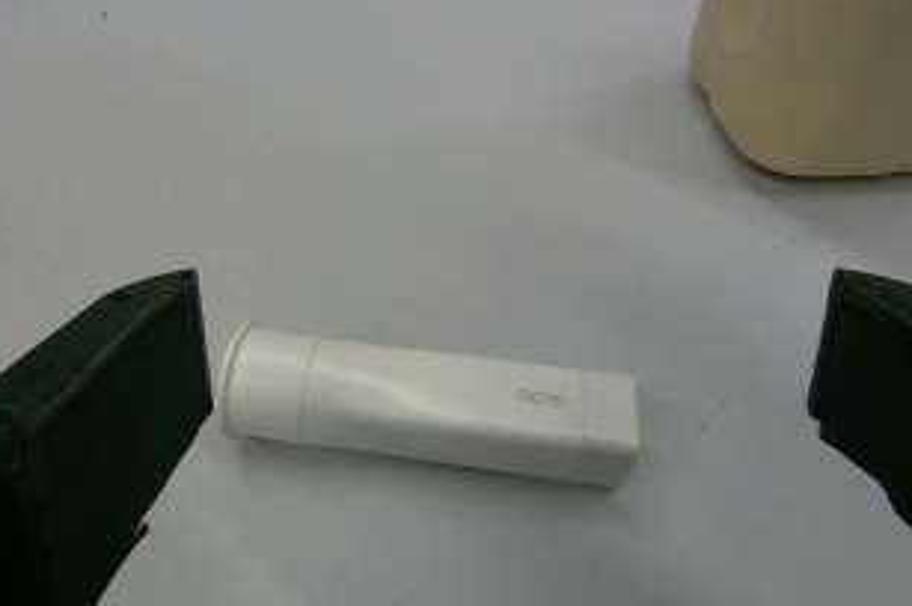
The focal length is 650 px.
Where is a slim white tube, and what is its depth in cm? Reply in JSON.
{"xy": [506, 417], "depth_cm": 13.2}
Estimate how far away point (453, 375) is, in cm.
13.8
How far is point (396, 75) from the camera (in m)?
0.255
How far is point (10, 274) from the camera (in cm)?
18.4
